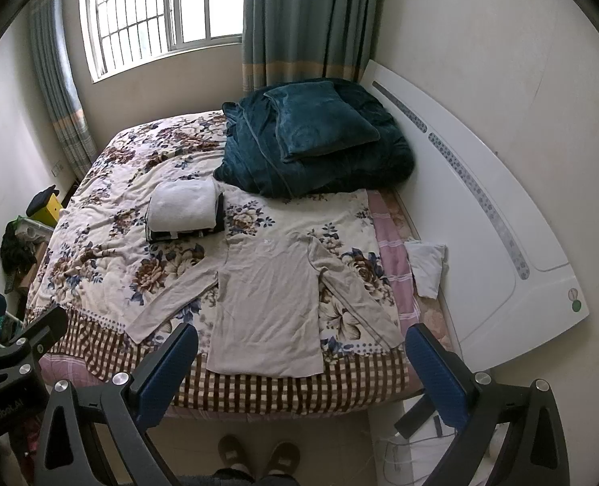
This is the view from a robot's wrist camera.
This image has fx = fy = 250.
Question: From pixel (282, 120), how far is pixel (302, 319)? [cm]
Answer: It comes to 86.5 cm.

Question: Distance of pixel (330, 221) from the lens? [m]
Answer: Maybe 0.985 m.

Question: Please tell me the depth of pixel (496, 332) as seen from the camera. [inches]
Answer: I'd say 19.3 in.

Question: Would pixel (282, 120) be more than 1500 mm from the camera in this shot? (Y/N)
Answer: N

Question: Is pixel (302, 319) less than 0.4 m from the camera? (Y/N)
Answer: N

